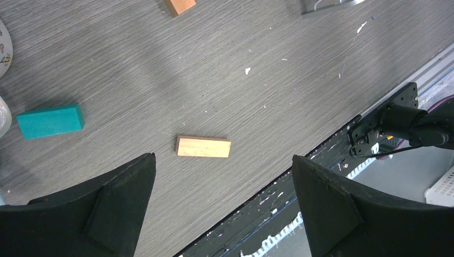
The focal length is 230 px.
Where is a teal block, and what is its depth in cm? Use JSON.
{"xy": [44, 122], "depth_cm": 22.6}
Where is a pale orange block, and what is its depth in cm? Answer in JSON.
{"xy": [197, 146], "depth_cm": 31.2}
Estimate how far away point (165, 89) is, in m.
0.29
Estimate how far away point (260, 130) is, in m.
0.36
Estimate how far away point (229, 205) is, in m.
0.38
